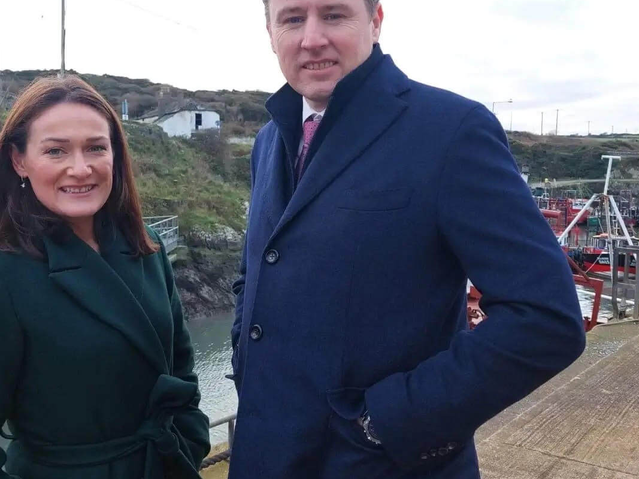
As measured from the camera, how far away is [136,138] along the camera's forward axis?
27438 mm

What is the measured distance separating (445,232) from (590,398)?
355 cm

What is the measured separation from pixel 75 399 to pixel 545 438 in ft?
9.31

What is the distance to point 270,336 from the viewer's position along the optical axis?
1.35m

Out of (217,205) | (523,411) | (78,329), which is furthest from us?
(217,205)

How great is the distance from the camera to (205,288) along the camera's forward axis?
17821 millimetres

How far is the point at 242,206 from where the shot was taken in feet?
79.1

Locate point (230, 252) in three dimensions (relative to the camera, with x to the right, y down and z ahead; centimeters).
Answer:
(-256, 36, 1955)

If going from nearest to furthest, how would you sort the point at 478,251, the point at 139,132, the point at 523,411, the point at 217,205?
the point at 478,251
the point at 523,411
the point at 217,205
the point at 139,132

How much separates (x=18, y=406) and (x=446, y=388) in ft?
2.93

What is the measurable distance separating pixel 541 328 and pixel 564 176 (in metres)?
57.7

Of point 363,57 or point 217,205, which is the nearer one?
point 363,57

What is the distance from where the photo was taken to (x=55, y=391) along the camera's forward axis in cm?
143

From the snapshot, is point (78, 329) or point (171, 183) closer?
point (78, 329)

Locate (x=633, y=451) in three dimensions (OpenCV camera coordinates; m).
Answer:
(1.55, 1.04, 3.50)

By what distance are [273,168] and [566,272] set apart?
649 millimetres

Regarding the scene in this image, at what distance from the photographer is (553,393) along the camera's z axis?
4388 millimetres

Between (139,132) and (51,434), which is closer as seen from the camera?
(51,434)

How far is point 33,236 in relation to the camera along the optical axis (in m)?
1.48

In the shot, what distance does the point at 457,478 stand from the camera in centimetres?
133

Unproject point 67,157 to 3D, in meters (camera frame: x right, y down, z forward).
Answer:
(-0.56, -0.18, 1.50)

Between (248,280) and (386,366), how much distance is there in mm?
427

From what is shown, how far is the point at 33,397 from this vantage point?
56.3 inches
